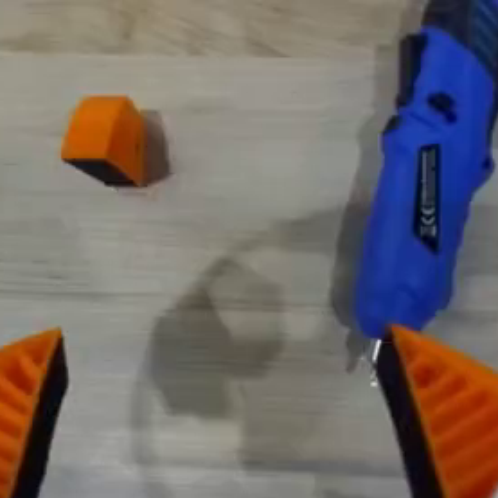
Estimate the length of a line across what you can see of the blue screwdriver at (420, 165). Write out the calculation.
Actual span ≈ 5.1 cm
Edge pixels: (383, 158), (488, 178)
Span in pixels = √((488 - 383)² + (178 - 158)²) = 107 px
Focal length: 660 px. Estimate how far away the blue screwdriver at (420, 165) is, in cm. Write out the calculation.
Depth = focal length · actual span / span in pixels = 660 · 5.1 / 107 = 31.5 cm
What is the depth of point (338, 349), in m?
0.36
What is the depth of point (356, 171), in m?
0.35
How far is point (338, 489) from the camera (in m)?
0.36
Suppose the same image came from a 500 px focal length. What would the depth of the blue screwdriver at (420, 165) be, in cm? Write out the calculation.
Depth = focal length · actual span / span in pixels = 500 · 5.1 / 107 = 23.8 cm
